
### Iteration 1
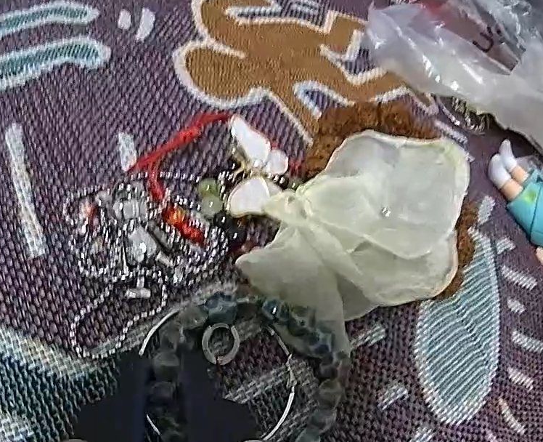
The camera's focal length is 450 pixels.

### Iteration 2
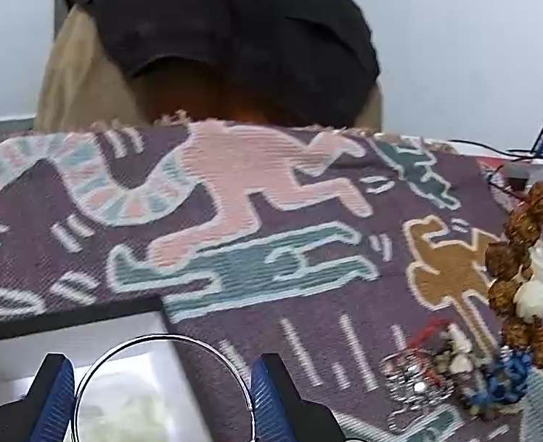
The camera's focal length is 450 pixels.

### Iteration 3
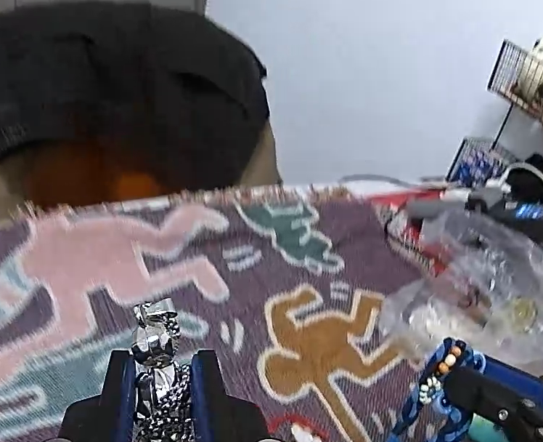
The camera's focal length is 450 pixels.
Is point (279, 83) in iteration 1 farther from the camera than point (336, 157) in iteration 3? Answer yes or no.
No
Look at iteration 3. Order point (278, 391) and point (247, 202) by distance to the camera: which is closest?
Point (278, 391)
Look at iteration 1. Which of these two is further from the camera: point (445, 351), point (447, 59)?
Point (447, 59)
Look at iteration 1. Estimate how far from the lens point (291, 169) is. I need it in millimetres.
184 mm
